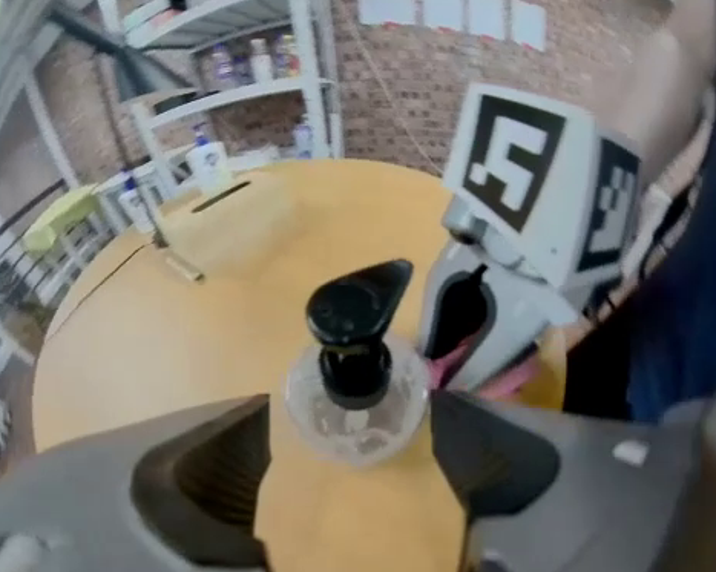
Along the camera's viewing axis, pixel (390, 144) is 53.6 in out.
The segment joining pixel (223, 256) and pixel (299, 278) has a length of 5.5 in.
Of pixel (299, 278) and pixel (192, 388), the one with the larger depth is pixel (299, 278).
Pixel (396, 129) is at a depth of 50.6 in.
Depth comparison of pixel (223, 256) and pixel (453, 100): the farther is pixel (453, 100).
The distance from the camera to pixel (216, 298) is 11.3 in.
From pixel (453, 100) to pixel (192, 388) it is 67.2 in.
